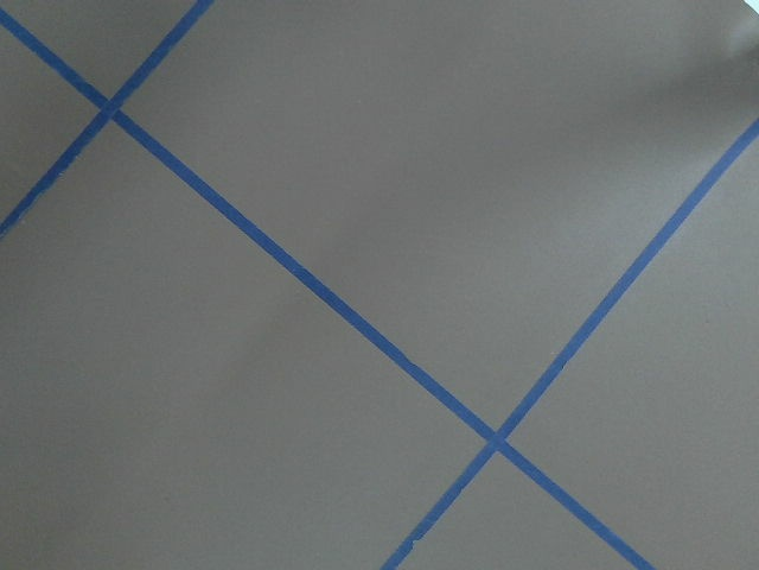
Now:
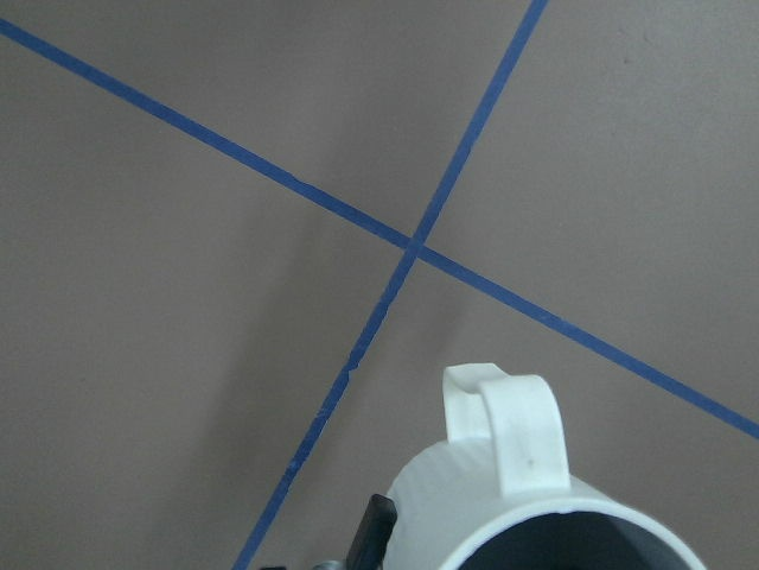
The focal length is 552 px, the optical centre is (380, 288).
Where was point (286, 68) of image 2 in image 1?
[420, 262]
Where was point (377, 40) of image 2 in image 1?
[503, 256]
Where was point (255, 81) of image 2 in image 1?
[391, 267]
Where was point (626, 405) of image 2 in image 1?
out of view
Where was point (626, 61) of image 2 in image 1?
[707, 320]
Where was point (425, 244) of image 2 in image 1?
[506, 440]
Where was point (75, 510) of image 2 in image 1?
out of view
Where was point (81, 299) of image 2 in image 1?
[185, 425]
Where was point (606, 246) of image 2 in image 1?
[661, 474]
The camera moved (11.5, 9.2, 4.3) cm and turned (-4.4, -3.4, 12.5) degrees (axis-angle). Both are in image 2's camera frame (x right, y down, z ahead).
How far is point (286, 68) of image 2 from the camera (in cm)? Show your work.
Match in image 1: (420, 262)
Lens distortion: small
Corrected for the turn = (420, 262) rotated by (4.4, 3.4, -12.5) degrees = (442, 208)
Disparity in x = 442 - 286 = 156 px
Pixels from centre = 442 - 380 = 62 px
Depth = (focal length * move right - pixels from centre * move ahead) / disparity = (552 * 11.5 - 62 * 4.3) / 156 = (6348 - 266.6) / 156 = 6081.4 / 156 = 39.0 cm
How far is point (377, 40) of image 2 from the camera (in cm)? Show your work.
Match in image 1: (503, 256)
Lens distortion: small
Corrected for the turn = (503, 256) rotated by (4.4, 3.4, -12.5) degrees = (524, 183)
Disparity in x = 524 - 377 = 147 px
Pixels from centre = 524 - 380 = 144 px
Depth = (focal length * move right - pixels from centre * move ahead) / disparity = (552 * 11.5 - 144 * 4.3) / 147 = (6348 - 619.2) / 147 = 5728.8 / 147 = 39.0 cm
